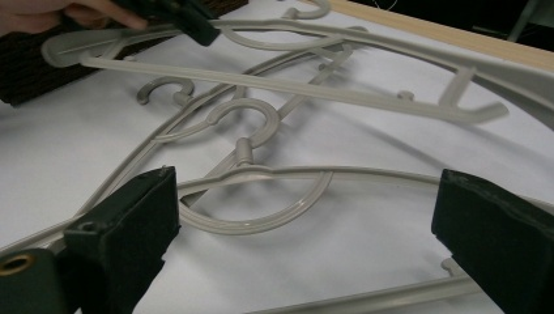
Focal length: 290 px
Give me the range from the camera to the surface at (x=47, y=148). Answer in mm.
roughly 288 mm
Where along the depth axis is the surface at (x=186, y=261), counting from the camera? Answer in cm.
roughly 20.1 cm
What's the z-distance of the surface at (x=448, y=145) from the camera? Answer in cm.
roughly 25.3 cm
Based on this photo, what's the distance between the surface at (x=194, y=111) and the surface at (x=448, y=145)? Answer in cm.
roughly 25.3 cm
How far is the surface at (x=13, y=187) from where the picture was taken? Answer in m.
roughly 0.257 m
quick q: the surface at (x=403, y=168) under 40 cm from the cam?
yes
